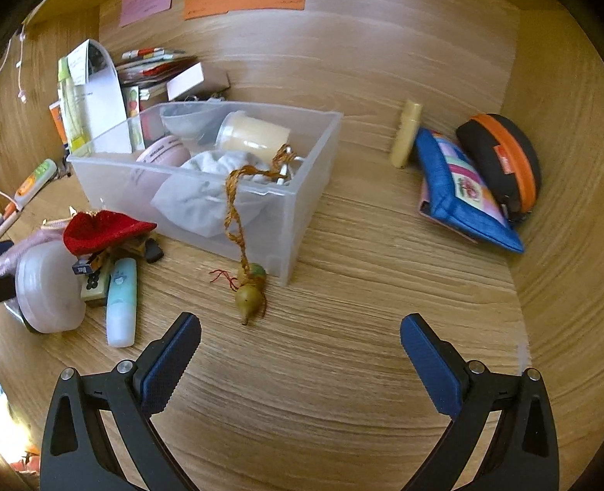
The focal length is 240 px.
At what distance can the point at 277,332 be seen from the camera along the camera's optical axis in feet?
0.465

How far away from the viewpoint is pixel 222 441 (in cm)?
9.1

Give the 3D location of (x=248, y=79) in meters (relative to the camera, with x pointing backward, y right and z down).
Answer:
(-0.305, -0.083, -0.262)

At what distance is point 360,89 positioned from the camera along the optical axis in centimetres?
28.6

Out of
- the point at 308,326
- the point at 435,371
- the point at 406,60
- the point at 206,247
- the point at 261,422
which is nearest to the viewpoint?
the point at 435,371

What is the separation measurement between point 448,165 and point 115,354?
0.326 m

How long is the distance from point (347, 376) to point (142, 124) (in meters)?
0.355

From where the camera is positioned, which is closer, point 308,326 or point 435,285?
point 308,326

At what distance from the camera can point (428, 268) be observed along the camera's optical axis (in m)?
0.190

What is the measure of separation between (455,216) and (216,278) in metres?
0.202

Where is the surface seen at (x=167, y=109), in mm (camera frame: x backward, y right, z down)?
(-252, -184, -189)

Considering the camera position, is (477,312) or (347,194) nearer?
(477,312)

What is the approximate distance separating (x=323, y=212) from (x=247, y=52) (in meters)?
0.287

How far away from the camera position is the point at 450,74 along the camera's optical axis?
0.739 feet

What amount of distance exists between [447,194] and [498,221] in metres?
0.068

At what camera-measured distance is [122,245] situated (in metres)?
0.166

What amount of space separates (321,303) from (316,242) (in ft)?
0.183

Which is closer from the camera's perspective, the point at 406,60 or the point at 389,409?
the point at 389,409

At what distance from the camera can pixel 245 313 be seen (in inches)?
5.53

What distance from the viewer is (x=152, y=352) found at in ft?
0.223

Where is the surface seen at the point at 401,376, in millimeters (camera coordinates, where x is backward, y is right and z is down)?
(-126, 64, 83)

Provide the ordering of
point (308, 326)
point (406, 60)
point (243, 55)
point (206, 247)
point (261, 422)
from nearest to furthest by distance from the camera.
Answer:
1. point (261, 422)
2. point (308, 326)
3. point (206, 247)
4. point (406, 60)
5. point (243, 55)

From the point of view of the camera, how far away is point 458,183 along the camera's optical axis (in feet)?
0.602
